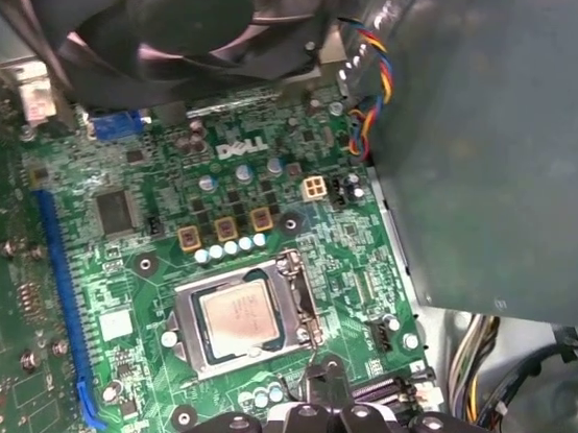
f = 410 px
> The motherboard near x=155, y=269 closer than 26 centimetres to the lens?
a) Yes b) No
a
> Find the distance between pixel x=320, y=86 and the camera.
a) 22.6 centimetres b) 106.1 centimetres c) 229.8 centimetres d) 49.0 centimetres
a
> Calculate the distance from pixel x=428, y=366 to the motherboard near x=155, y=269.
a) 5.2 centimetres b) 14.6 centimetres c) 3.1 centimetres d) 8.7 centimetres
b
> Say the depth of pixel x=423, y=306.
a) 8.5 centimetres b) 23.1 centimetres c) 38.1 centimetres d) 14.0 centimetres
b
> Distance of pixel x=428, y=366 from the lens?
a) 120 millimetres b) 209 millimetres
b
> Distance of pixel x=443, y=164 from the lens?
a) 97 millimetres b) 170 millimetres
b
